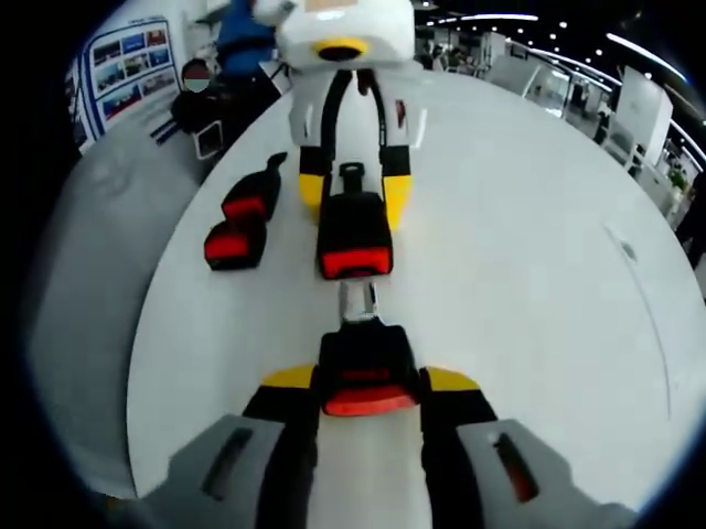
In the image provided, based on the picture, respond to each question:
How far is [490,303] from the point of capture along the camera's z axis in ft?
0.493

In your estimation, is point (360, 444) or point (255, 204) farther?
point (255, 204)

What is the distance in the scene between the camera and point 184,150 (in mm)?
1242

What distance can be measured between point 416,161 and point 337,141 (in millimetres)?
130

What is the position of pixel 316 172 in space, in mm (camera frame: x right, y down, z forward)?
(-35, -76, 168)

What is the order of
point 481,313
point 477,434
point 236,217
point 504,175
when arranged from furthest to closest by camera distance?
point 504,175 → point 236,217 → point 481,313 → point 477,434

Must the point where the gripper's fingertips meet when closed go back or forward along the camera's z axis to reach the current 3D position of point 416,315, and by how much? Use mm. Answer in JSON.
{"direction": "forward", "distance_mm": 25}

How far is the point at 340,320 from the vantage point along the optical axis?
0.142 meters

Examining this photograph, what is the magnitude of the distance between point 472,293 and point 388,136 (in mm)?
128

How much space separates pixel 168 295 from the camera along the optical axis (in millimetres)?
173

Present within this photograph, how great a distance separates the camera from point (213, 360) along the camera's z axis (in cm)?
13.7

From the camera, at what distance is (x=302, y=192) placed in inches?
7.05

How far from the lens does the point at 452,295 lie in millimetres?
157

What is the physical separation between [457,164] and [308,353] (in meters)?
0.271

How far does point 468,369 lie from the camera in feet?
0.413

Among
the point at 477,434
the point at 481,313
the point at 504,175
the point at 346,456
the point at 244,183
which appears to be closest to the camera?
the point at 477,434

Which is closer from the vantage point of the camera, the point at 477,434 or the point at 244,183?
the point at 477,434

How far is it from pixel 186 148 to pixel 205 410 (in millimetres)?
1969

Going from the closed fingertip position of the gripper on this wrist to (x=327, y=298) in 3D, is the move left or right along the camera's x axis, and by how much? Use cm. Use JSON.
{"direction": "left", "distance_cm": 2.8}

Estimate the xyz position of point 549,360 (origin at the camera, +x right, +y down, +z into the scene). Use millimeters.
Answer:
(135, 64, 118)

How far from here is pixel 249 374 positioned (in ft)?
0.434

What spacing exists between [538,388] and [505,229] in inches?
5.71

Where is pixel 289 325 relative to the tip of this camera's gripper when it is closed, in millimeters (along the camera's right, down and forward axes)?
(-53, -24, 27)

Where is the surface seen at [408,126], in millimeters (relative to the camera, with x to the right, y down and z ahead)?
(33, -102, 140)

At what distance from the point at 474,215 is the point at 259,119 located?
569 mm

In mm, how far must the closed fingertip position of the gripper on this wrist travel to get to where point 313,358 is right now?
37

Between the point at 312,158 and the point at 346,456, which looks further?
the point at 312,158
